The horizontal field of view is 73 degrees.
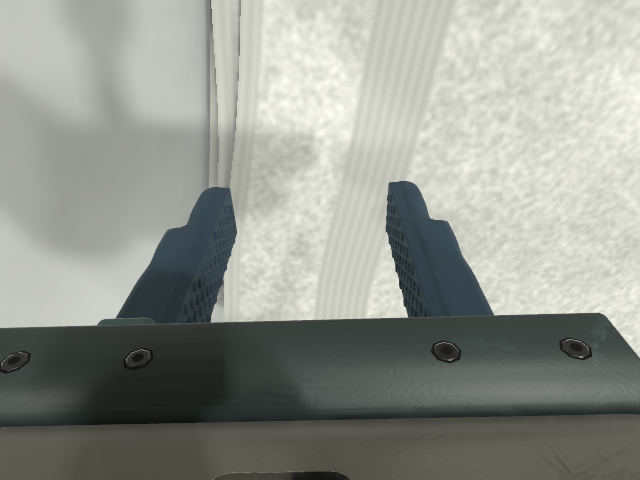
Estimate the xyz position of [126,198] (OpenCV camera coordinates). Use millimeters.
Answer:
(-130, -28, 293)

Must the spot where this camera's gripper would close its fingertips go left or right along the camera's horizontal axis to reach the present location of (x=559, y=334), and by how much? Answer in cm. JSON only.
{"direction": "right", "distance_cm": 4.4}

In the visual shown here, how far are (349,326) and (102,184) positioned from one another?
265 millimetres

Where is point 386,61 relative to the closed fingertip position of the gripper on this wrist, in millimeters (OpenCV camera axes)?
(39, -82, 65)

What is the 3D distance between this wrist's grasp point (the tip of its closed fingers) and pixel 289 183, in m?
0.106

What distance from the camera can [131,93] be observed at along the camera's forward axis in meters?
0.259

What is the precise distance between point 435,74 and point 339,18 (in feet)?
0.191

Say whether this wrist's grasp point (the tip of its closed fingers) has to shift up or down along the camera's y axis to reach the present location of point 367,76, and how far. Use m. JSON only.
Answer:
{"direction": "up", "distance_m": 0.075}

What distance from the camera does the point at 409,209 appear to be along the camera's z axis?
0.138 meters

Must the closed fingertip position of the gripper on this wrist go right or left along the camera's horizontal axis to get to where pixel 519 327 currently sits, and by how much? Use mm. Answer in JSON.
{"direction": "right", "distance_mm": 38}

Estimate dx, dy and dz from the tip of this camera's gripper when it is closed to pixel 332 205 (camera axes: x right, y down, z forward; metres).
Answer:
(0.012, -0.010, 0.110)

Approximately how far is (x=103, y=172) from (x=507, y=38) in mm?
253

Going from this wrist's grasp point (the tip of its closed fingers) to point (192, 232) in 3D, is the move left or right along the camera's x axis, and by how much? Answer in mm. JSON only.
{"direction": "left", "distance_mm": 34}

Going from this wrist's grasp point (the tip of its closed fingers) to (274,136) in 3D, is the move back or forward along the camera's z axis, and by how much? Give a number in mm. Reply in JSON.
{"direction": "forward", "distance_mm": 87}

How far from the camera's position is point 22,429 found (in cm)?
6.2

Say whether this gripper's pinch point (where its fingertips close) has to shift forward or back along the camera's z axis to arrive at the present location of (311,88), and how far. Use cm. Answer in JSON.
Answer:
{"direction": "forward", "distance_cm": 7.3}

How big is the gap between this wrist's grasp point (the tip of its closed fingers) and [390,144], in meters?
0.109

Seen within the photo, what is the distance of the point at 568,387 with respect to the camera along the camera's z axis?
0.064 meters

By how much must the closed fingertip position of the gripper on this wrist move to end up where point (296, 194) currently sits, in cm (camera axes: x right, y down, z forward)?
(-1.1, -1.6, 10.7)

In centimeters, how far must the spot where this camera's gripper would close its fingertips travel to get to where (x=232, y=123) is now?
11.2
